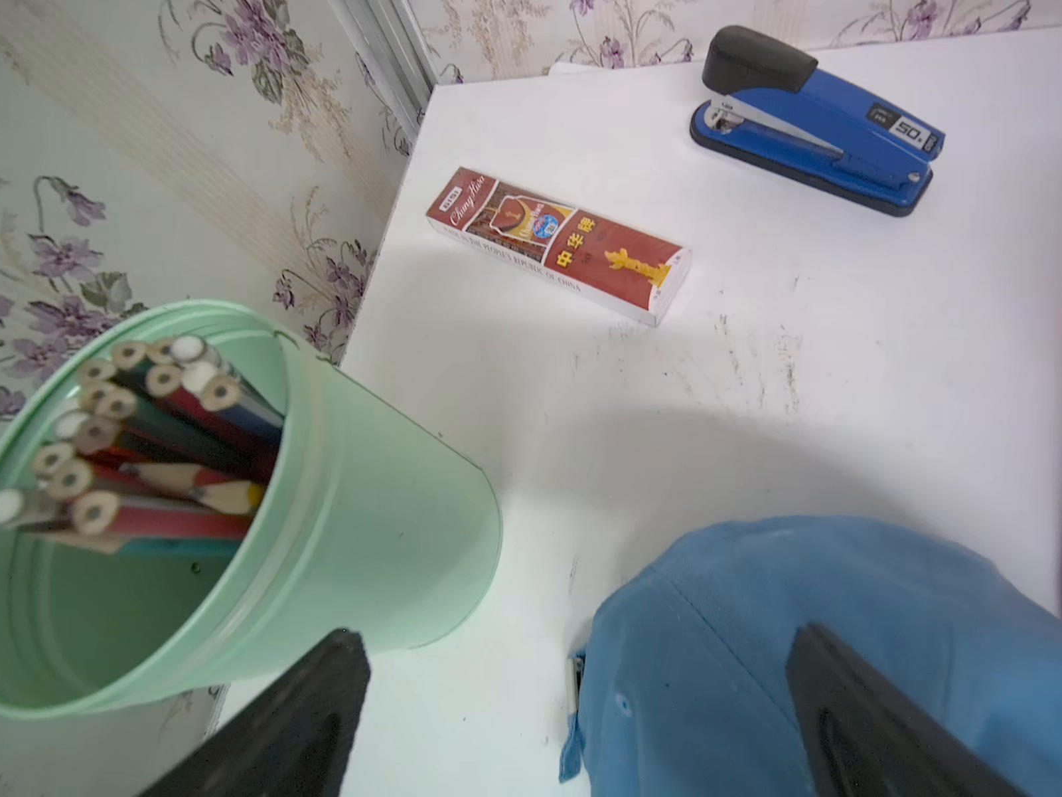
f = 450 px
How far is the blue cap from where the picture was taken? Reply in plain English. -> It's 12.1 cm away.
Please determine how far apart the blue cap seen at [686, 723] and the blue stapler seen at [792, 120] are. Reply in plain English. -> They're about 30.2 cm apart.
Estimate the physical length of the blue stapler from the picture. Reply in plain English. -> 14.1 cm end to end.
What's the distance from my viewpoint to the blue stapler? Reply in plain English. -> I'd estimate 27.3 cm.
